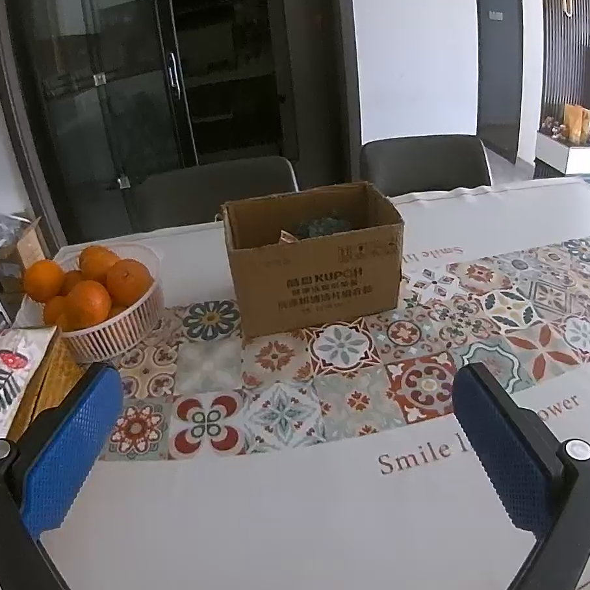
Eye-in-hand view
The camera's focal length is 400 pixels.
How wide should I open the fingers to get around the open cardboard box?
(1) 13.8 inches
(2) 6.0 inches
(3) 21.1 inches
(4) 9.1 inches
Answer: 4
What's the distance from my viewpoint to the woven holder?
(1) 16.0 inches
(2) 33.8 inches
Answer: 1
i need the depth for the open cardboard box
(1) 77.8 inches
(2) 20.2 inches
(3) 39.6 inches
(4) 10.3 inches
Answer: 2
